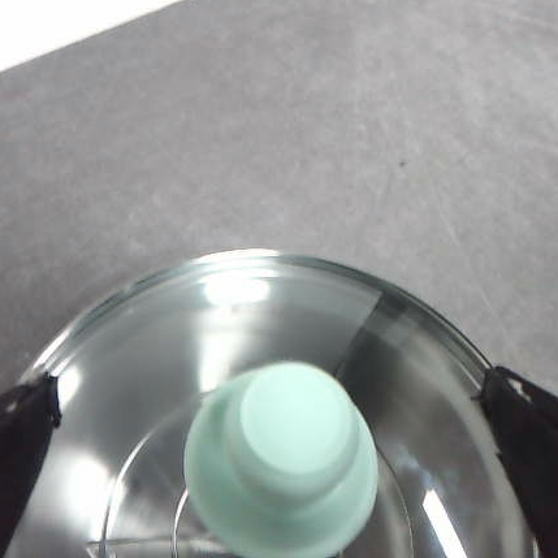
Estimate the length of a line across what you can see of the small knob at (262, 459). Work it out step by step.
True span ≈ 4.9 cm
Edges: (184, 459), (377, 459)
Span in the image = 377 - 184 = 193 px
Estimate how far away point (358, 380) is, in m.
0.20
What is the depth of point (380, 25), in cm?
59.1
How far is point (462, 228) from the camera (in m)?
0.43
